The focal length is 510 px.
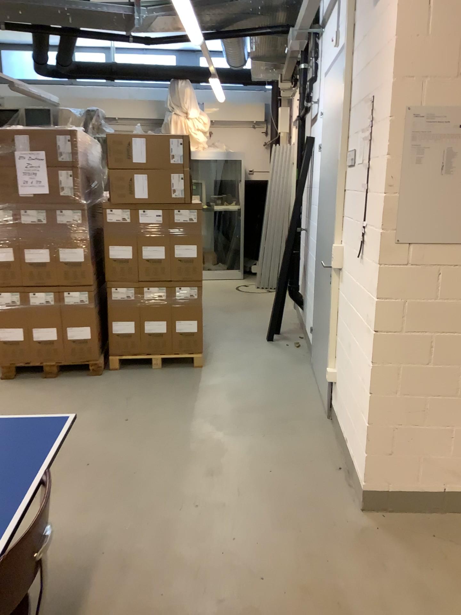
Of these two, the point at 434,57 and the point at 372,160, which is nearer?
the point at 434,57

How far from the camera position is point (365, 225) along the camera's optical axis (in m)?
2.49

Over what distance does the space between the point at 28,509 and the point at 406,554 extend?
1.63 metres

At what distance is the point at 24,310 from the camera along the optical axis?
391cm

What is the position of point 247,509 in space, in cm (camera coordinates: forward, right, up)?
(244, 8, -99)

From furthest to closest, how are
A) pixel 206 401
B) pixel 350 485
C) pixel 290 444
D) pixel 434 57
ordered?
pixel 206 401, pixel 290 444, pixel 350 485, pixel 434 57

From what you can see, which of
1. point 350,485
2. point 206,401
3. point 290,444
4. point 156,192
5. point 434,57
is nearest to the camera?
point 434,57

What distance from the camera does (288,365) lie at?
14.4 ft

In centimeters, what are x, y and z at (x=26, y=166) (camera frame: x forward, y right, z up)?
(377, -150, 99)

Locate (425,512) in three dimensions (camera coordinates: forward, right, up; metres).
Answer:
(2.41, 0.92, -0.99)

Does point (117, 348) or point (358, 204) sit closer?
point (358, 204)

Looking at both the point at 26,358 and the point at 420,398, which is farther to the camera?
the point at 26,358

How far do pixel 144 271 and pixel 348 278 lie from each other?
6.03 feet

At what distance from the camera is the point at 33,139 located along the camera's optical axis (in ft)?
12.2

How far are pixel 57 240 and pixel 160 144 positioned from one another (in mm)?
1080

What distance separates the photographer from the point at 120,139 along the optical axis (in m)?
3.88

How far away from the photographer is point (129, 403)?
3617 mm

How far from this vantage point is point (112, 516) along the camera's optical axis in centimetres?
239

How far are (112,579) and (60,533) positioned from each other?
391mm

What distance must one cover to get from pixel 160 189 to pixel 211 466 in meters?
2.17

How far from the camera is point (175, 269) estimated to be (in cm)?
414

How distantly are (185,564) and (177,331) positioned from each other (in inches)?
92.8

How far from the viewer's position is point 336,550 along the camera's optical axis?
218cm
